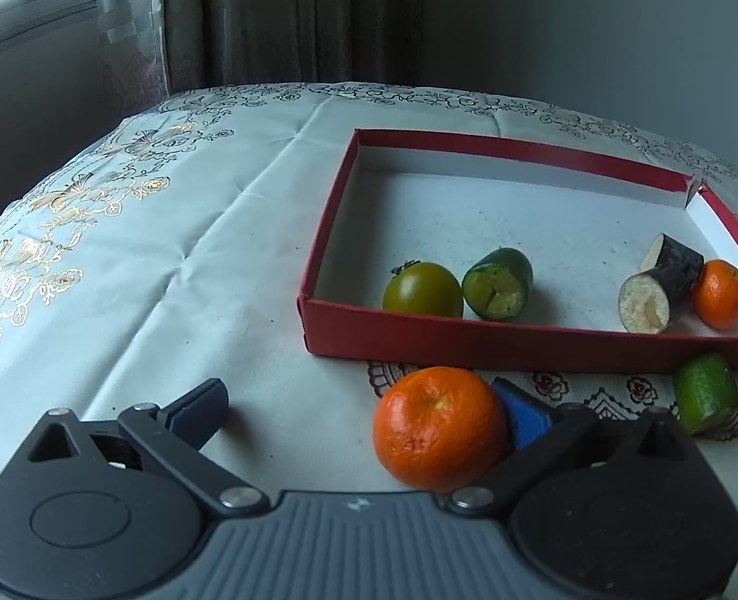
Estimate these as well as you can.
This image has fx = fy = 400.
Pixel x=454, y=261 further away than pixel x=294, y=33?
(A) No (B) Yes
A
Pixel x=545, y=276 further away than pixel x=177, y=48?
(A) Yes (B) No
B
Pixel x=109, y=318 further away than pixel x=282, y=229?
(A) Yes (B) No
B
the depth at pixel x=370, y=239?
(A) 230 millimetres (B) 161 millimetres
A
Give the 3D distance separating pixel x=282, y=229 and pixel x=177, y=48.
(A) 1394 millimetres (B) 526 millimetres (C) 856 millimetres (D) 2270 millimetres
B
